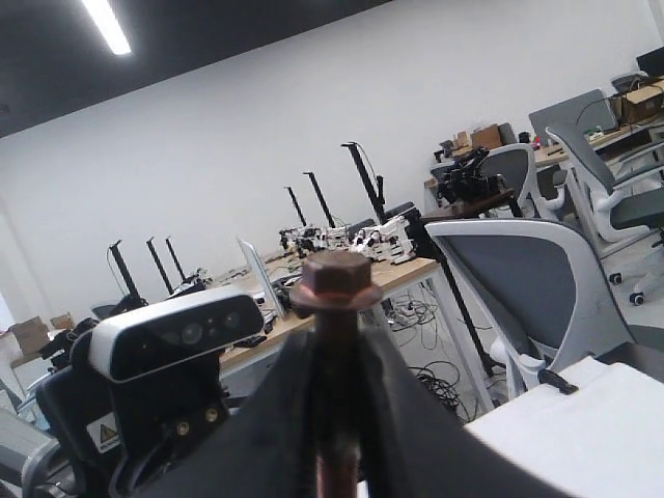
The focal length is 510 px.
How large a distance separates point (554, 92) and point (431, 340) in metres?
3.146

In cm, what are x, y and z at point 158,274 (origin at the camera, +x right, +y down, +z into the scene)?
(-160.0, 44.9, 465.9)

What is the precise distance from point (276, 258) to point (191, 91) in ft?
5.533

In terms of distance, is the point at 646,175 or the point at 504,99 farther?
the point at 504,99

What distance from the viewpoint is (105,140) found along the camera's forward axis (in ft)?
14.726

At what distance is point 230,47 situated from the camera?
4.540 meters

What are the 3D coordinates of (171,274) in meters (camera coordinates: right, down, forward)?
(-1.476, 0.448, 4.652)

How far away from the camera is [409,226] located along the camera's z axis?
7.327 ft

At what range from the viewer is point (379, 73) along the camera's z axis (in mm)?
4822

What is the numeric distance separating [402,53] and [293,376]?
5.057 m

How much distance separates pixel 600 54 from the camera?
5.034m

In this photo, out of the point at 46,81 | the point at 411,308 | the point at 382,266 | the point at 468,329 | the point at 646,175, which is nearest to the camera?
the point at 382,266

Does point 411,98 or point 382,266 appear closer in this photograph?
point 382,266

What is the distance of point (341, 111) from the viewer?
4811 millimetres

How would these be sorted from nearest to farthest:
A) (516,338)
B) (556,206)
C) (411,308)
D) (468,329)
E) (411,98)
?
(516,338)
(468,329)
(556,206)
(411,308)
(411,98)

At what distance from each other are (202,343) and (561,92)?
17.974ft

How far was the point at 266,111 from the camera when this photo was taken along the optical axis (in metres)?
4.711

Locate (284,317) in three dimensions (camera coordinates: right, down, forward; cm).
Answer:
(-19.3, 36.8, 201.9)

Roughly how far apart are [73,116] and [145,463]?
4844 mm

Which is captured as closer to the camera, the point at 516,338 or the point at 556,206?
the point at 516,338

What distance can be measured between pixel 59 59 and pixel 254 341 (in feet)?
10.974

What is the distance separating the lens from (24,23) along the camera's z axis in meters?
3.572

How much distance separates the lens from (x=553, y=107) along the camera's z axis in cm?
387.2
